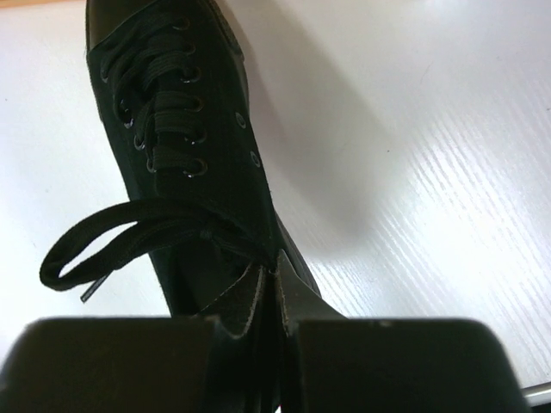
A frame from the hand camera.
Compute the depth of point x=495, y=280 in camera coordinates.
(1) 8 inches (2) 30 inches (3) 12 inches (4) 19 inches
1
Pick the farther one: point x=79, y=161 or the black shoe at x=173, y=129.
(1) the black shoe at x=173, y=129 (2) point x=79, y=161
2
Of point x=164, y=174 and point x=36, y=96, which one is farther from the camera?
(1) point x=164, y=174 (2) point x=36, y=96
2
How far does the camera sit from point x=408, y=86?
(1) 3 inches (2) 8 inches (3) 4 inches (4) 14 inches
2
